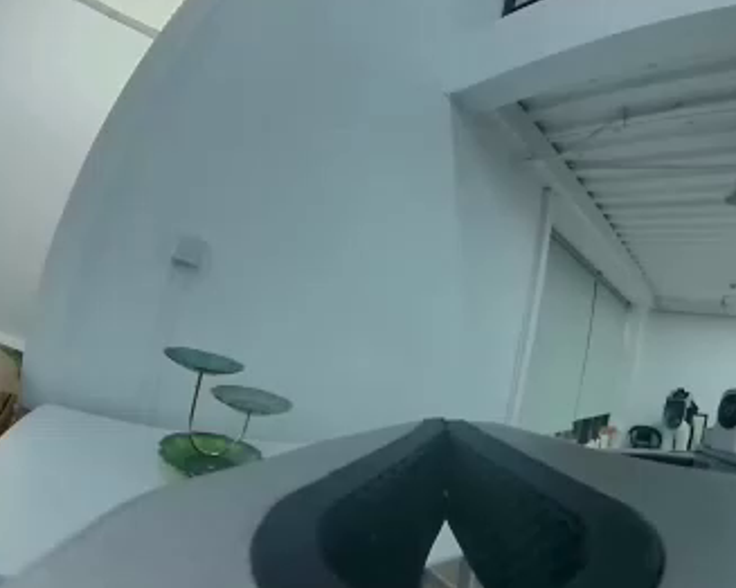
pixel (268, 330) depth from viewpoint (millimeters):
1165
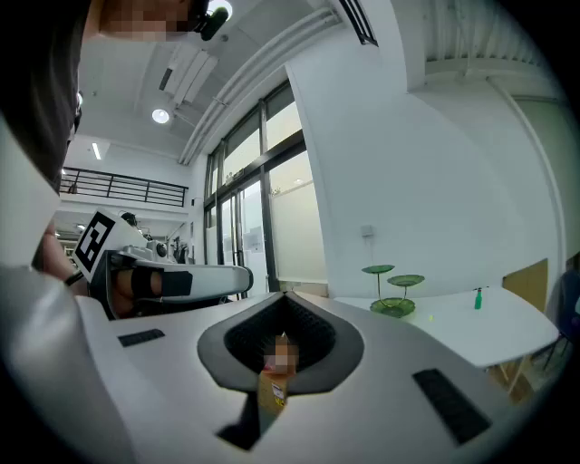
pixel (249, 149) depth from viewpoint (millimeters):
2656
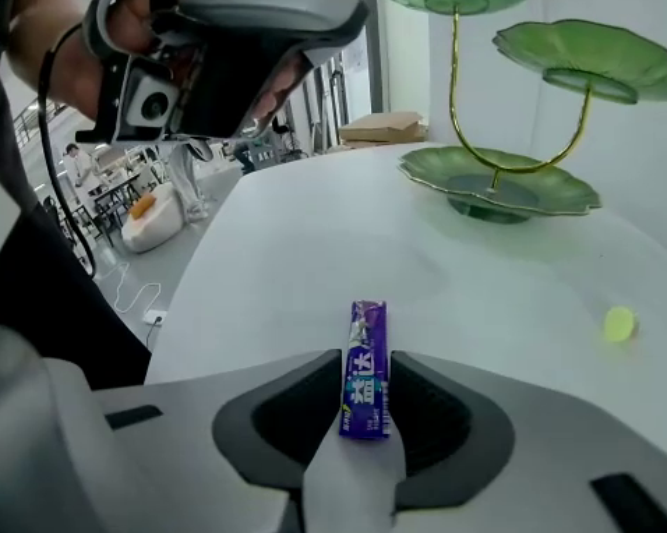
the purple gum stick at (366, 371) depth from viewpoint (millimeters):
107
